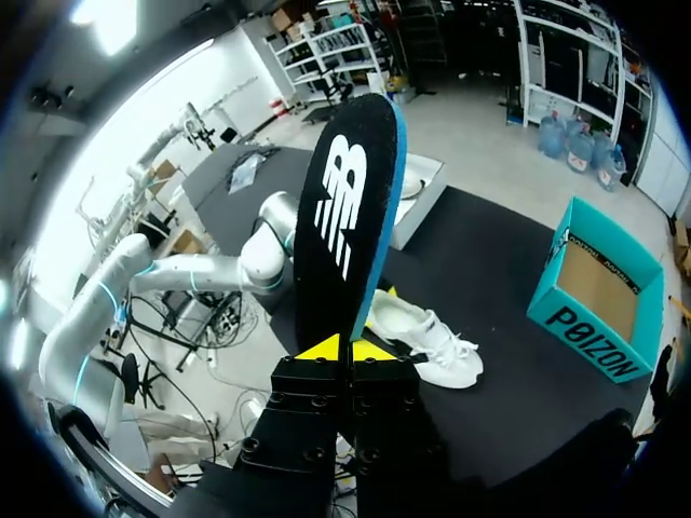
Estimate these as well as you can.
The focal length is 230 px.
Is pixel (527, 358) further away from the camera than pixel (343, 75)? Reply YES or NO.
NO
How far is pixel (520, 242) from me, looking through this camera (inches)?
19.2 inches
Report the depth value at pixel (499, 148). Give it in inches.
69.3 inches
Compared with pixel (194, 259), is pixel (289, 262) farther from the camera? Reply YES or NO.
YES
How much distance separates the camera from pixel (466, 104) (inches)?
93.8 inches
